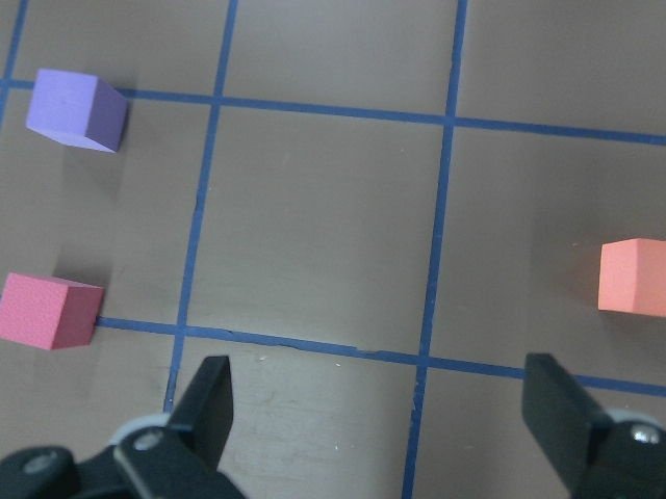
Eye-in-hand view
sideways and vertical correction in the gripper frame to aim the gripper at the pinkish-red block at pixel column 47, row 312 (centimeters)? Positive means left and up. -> (+28.0, -7.4)
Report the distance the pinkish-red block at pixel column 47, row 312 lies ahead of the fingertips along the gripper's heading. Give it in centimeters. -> 25.7
